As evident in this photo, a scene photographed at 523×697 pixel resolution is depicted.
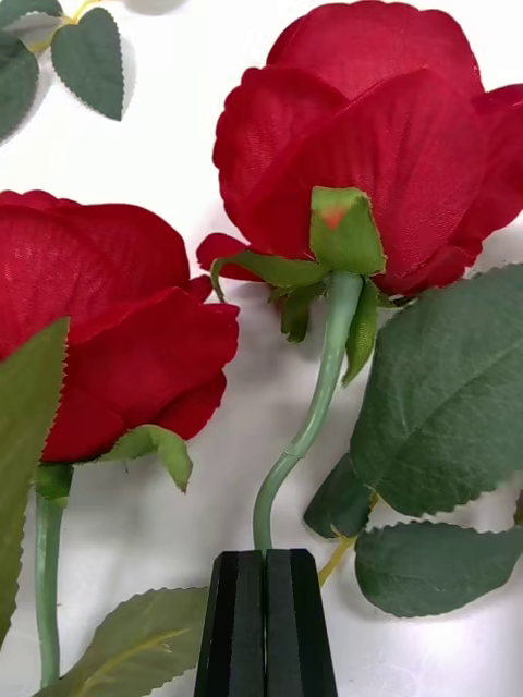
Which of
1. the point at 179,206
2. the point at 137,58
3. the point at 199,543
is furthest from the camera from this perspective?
the point at 137,58

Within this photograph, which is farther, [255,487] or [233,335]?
[255,487]

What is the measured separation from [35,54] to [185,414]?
0.620ft

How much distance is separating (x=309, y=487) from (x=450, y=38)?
118 millimetres

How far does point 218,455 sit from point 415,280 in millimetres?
77

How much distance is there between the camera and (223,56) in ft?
0.60

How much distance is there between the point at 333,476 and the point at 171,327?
0.07 m

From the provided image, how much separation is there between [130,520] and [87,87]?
0.17m

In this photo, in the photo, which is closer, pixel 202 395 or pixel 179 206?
pixel 202 395

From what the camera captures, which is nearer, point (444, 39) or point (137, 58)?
point (444, 39)

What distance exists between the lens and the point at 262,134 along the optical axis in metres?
0.10

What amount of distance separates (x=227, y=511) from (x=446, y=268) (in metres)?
0.09

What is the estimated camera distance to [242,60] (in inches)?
7.11

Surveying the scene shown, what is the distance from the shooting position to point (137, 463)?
13.5 cm

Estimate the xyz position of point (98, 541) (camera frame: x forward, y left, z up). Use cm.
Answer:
(12.9, 4.8, -5.8)

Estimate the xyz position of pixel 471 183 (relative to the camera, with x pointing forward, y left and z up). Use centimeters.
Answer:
(9.6, -4.9, 3.8)

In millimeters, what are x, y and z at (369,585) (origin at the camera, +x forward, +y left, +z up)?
(112, -30, -62)

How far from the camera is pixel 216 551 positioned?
125 millimetres

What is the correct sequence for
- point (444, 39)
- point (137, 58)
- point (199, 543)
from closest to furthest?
1. point (444, 39)
2. point (199, 543)
3. point (137, 58)

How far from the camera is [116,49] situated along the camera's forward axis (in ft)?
0.59

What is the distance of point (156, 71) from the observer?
18.4cm

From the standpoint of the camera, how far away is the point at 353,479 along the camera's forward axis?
117mm

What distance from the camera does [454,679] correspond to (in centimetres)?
10.9
